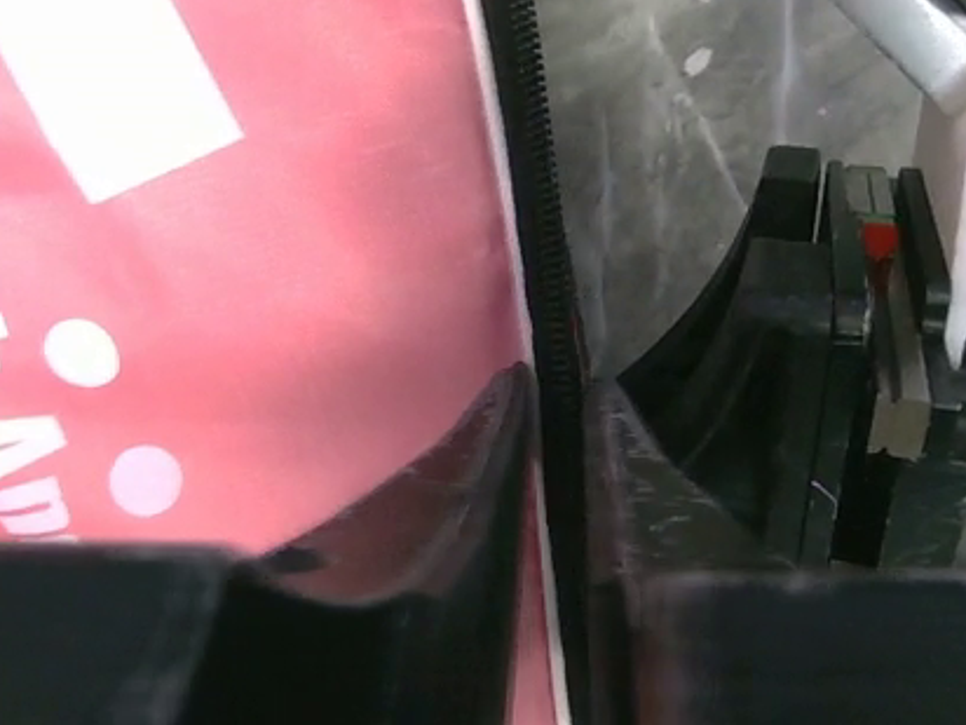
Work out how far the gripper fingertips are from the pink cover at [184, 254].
Something like 6.6 centimeters.

